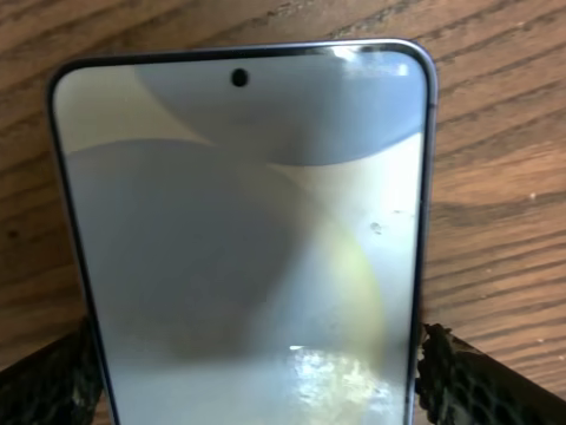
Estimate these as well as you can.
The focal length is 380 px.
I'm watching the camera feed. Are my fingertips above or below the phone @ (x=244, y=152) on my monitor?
below
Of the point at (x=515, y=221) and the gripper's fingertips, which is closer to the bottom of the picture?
the gripper's fingertips
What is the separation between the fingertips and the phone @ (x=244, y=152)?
0.049 metres
